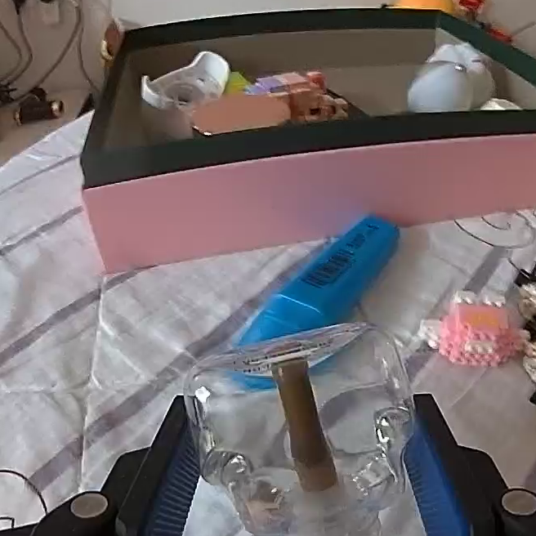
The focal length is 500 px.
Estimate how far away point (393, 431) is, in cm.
10.8
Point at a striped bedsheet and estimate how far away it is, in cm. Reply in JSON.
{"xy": [4, 354], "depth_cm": 17.8}
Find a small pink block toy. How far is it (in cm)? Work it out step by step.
Location: (475, 332)
Opposite edges: (446, 359), (507, 307)
Apparent span = sqrt((507 - 446)^2 + (359 - 307)^2) = 80 px
Actual span: about 2.9 cm
Distance from the camera = focal length * actual span / apparent span = 500 * 2.9 / 80 = 18.1 cm
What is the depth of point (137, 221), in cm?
20.8
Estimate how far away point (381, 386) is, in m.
0.112
